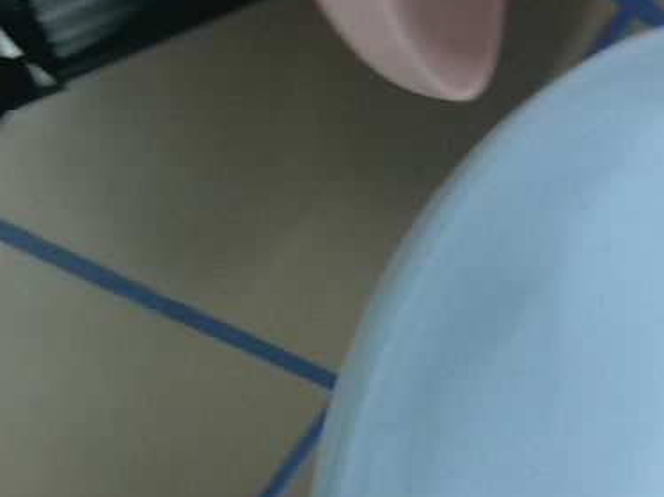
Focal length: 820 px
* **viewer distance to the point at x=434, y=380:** 19.0 cm
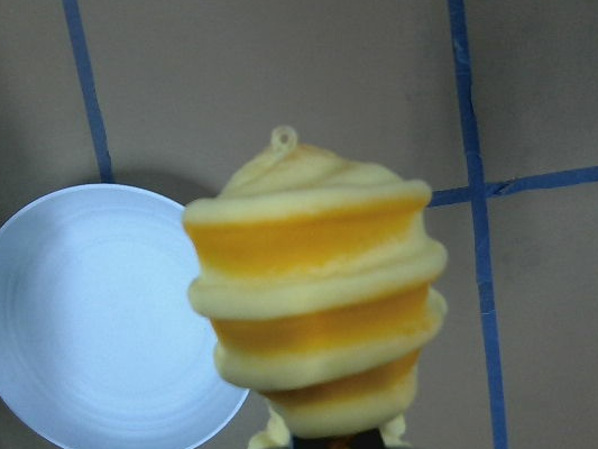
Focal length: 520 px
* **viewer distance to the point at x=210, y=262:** 11.9 cm
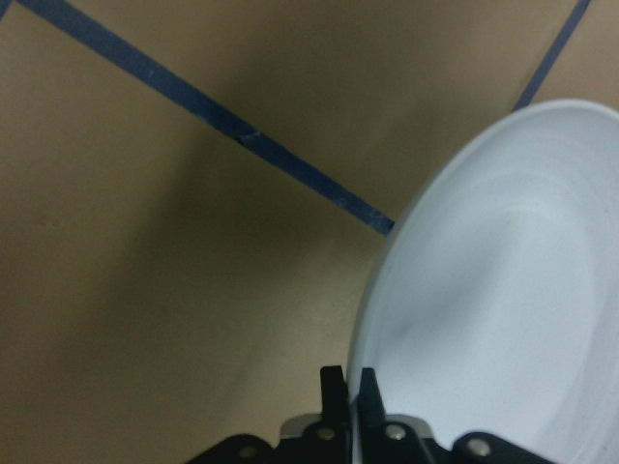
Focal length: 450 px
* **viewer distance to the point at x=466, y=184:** 18.3 cm
